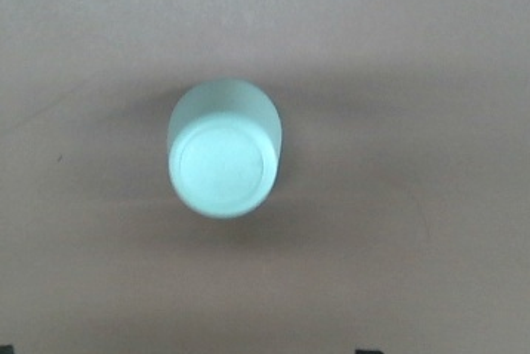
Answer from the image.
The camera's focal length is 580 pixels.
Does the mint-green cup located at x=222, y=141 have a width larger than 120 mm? no
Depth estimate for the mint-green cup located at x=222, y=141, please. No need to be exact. roughly 0.30 m
